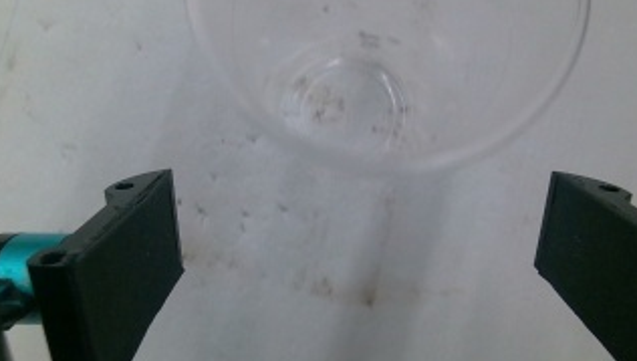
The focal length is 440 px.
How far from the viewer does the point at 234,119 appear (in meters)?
0.167

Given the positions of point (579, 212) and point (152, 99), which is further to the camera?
point (152, 99)

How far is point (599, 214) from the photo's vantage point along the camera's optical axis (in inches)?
3.32

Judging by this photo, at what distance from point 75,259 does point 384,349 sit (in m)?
0.122

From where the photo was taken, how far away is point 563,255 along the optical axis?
96mm

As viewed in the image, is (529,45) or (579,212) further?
(529,45)

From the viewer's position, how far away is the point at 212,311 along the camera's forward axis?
0.522ft

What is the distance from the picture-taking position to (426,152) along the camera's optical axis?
6.59 inches

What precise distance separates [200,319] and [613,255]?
13.1cm

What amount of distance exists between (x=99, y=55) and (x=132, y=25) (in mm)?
17

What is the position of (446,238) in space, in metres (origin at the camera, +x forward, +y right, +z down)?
(0.164, 0.048, 0.022)

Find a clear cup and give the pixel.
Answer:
[384, 45]

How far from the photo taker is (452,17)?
17.4 centimetres

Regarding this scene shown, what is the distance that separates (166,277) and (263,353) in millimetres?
76

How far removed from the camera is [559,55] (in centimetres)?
17.4

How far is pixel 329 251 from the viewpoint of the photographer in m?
0.162

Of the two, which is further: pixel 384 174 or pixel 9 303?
pixel 384 174

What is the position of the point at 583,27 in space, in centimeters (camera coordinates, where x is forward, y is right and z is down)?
(17.5, 10.6, -6.1)
